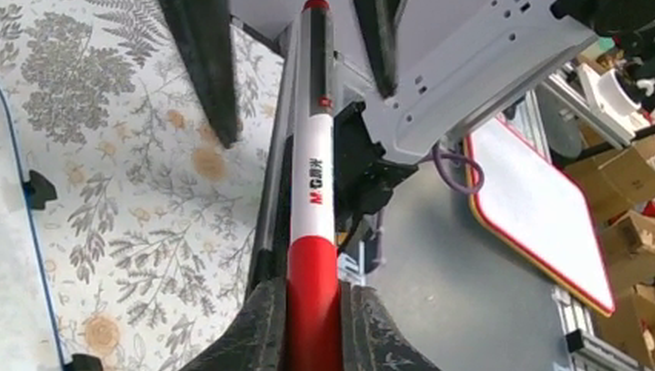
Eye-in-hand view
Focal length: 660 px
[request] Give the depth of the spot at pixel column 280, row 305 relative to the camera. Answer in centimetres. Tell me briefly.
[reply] That's 12.3 cm.
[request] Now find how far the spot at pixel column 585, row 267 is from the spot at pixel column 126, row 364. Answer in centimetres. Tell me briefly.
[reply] Around 80.8 cm, point to point.
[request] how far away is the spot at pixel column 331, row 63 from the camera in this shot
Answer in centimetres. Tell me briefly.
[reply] 19.4 cm or so.
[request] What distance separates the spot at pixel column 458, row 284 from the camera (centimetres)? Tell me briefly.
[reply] Looks like 82.7 cm.
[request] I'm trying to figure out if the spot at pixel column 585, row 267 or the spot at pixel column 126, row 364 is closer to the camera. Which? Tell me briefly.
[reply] The spot at pixel column 126, row 364 is closer.
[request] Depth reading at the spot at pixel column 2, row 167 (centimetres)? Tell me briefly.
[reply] Depth: 45.3 cm.
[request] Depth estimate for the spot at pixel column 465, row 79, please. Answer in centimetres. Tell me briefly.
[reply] Roughly 53.5 cm.
